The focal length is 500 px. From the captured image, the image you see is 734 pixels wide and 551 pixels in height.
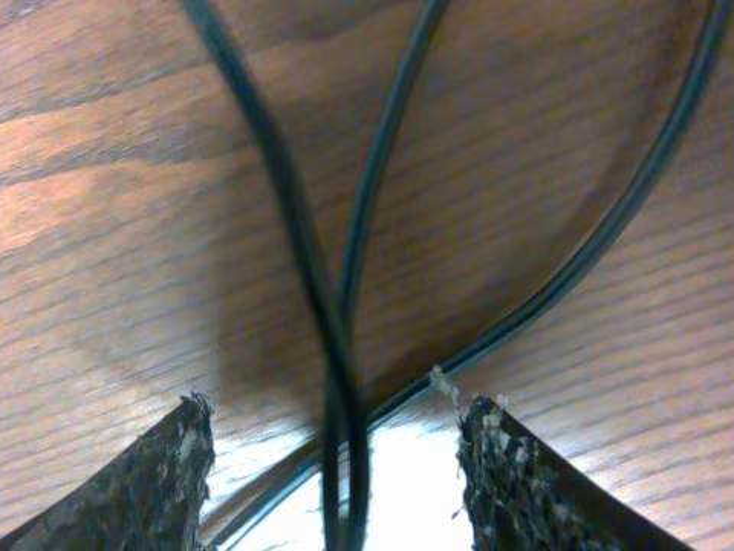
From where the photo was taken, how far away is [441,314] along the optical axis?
0.380 ft

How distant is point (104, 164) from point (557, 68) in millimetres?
106

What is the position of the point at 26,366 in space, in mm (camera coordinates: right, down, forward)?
(-86, 23, 118)

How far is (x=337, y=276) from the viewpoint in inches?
4.54

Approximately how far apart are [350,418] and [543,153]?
0.074m

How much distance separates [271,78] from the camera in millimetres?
112

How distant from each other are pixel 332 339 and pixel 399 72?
0.062 meters

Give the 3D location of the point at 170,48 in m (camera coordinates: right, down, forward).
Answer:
(-0.046, -0.053, 0.111)

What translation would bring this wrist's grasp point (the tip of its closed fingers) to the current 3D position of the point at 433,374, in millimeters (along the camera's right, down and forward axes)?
(23, -12, 22)

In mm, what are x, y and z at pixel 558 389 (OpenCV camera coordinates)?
(43, 26, 117)

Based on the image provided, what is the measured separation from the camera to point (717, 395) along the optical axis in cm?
11.7

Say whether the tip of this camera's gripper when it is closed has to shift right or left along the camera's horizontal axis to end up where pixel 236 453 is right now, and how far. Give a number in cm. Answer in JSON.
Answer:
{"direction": "left", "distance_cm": 2.4}

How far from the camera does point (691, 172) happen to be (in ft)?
0.369

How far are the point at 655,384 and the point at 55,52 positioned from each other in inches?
6.26

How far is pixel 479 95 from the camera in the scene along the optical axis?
11.2cm

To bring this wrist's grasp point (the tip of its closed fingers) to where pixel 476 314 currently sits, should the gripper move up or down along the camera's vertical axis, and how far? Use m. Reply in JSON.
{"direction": "up", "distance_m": 0.026}

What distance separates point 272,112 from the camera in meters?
0.112

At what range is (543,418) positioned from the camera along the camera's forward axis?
4.63 inches

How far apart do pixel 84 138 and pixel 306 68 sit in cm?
5.6

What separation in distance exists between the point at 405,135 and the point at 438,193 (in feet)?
0.049

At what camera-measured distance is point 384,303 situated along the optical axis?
0.380ft

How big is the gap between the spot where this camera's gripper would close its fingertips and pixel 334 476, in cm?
2.9
